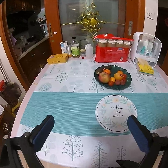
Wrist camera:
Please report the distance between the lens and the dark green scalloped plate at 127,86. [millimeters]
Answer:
457 millimeters
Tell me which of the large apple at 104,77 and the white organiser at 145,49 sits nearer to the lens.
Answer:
the large apple
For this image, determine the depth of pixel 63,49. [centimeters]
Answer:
79.7 centimeters
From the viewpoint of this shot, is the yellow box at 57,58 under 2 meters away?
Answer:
yep
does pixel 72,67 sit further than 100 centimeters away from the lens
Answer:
nope
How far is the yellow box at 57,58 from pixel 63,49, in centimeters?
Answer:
14.3 centimeters
